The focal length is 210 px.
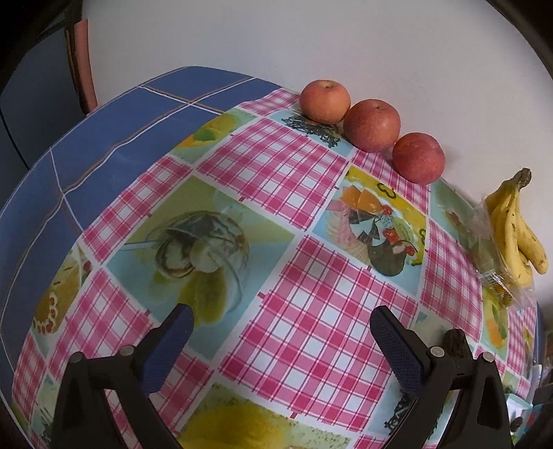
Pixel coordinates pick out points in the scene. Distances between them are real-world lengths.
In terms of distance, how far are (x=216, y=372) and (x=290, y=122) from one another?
280mm

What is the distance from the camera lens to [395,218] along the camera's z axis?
0.198 metres

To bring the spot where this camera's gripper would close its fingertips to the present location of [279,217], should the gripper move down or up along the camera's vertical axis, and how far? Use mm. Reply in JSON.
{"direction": "up", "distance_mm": 56}

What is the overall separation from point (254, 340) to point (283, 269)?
0.055m

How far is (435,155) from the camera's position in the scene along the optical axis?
20.1 centimetres

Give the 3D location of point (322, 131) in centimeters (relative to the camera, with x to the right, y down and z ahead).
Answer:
(5.8, -15.1, 25.4)

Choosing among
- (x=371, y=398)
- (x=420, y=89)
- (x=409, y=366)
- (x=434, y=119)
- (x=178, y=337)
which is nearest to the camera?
(x=409, y=366)

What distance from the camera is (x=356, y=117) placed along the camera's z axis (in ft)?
0.726

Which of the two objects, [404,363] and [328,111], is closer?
[404,363]

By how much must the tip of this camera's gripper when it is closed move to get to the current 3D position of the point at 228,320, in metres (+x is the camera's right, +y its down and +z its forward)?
(-0.034, 0.018, 0.003)

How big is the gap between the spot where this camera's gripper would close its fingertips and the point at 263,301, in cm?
1.8

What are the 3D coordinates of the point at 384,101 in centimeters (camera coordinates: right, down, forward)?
(16.7, -22.6, 25.1)

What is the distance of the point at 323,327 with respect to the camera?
141 mm

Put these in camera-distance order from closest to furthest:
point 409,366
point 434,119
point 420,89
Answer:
1. point 409,366
2. point 420,89
3. point 434,119

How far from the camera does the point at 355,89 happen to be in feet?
0.860

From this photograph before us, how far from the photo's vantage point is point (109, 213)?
0.149 metres

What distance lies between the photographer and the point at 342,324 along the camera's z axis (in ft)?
0.474

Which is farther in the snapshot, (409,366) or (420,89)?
(420,89)

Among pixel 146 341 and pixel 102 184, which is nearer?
pixel 146 341

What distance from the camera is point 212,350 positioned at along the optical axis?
12.2 centimetres

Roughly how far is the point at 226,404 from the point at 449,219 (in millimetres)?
333

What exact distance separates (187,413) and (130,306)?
0.283 feet

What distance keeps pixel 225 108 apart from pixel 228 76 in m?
0.152

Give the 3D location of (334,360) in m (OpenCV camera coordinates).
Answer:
(0.039, 0.084, 0.131)

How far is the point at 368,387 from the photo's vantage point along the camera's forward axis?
4.88 inches

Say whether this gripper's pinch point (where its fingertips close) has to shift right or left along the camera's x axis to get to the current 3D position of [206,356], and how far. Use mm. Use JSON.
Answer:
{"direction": "left", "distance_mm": 48}

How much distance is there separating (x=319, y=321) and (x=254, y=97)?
0.320 m
